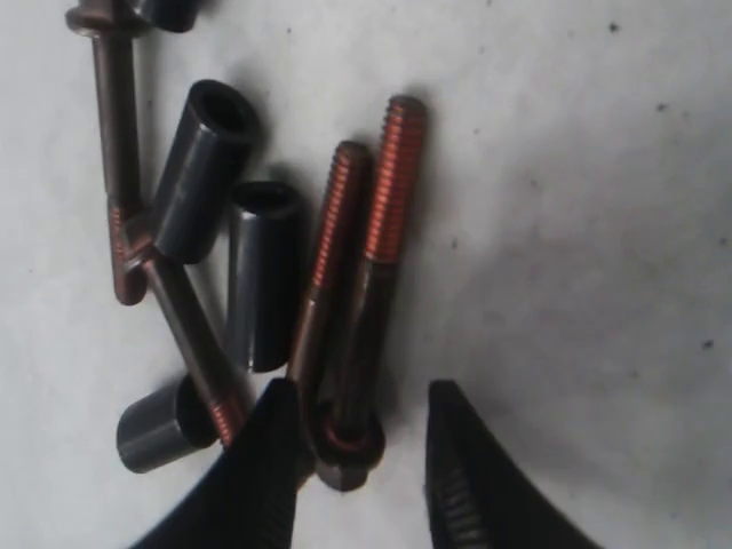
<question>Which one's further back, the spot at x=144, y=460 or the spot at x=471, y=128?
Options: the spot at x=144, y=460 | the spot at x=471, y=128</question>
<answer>the spot at x=144, y=460</answer>
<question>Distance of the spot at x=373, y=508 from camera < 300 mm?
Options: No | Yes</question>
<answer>Yes</answer>
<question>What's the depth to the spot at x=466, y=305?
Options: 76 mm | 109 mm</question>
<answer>109 mm</answer>
